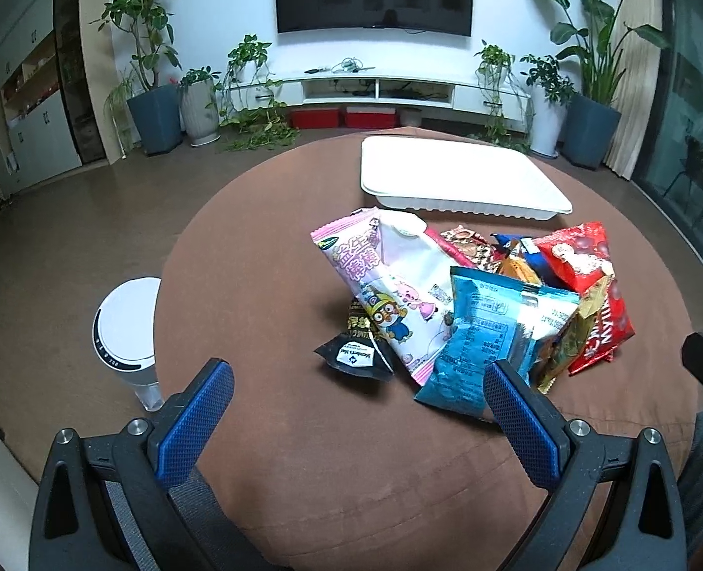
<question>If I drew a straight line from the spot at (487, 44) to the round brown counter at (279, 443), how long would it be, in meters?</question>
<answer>roughly 2.90 m</answer>
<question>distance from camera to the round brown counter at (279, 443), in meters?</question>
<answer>roughly 0.20 m</answer>
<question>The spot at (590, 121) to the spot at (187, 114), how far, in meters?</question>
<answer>roughly 3.44 m</answer>
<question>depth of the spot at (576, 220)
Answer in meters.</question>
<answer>roughly 0.42 m</answer>
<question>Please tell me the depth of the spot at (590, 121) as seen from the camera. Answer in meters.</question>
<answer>roughly 1.68 m</answer>
